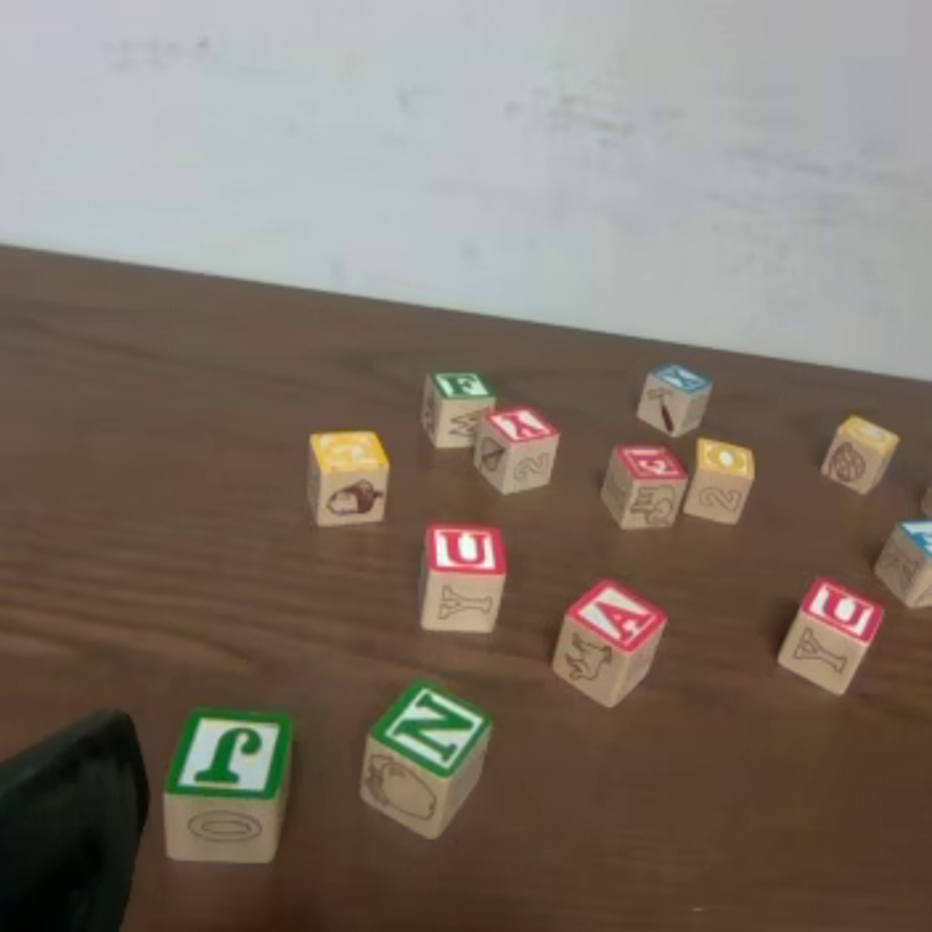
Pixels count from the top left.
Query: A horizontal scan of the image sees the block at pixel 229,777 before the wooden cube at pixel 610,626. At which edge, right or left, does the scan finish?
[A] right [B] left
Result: [A]
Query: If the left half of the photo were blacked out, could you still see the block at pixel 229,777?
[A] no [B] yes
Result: [A]
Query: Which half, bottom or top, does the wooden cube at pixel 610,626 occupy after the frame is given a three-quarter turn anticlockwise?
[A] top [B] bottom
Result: [B]
